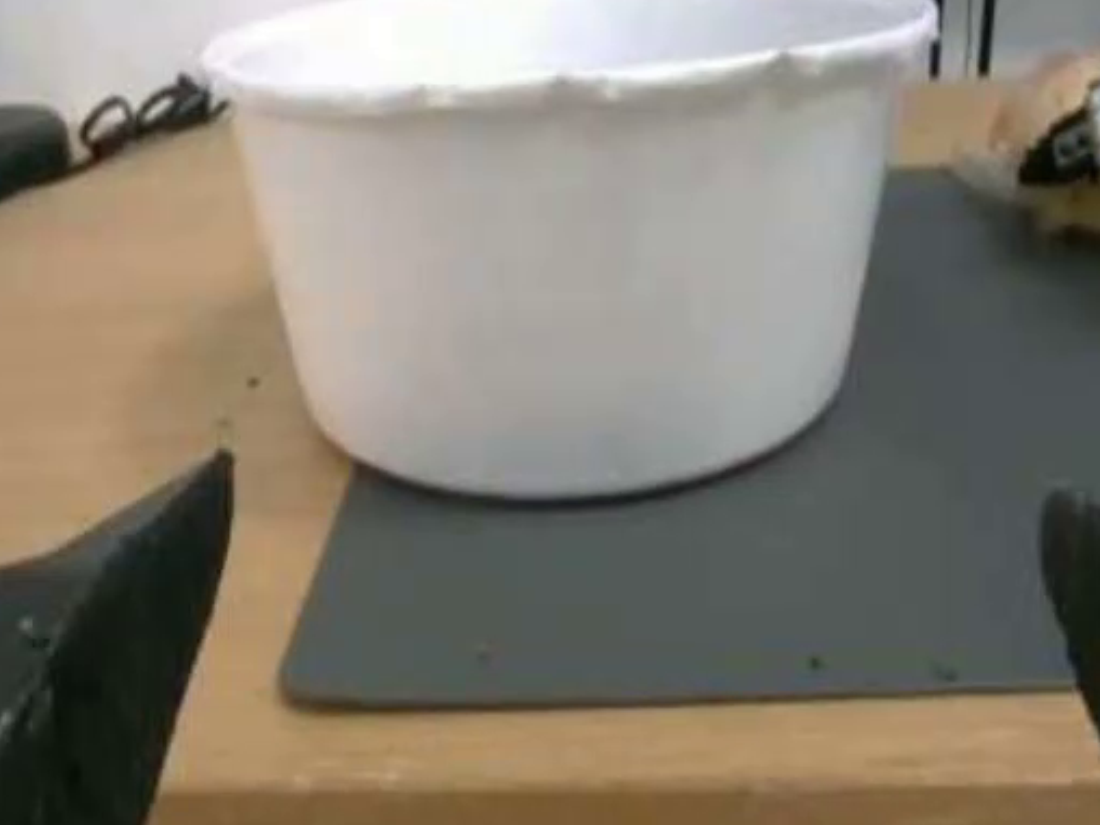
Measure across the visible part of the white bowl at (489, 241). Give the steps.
True span ≈ 17.8 cm
Edges: (268, 255), (875, 217)
Apparent span = √((875 − 268)² + (255 − 217)²) = 608 px
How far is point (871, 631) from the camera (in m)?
0.250
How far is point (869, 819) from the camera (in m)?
0.219
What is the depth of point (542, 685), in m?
0.242
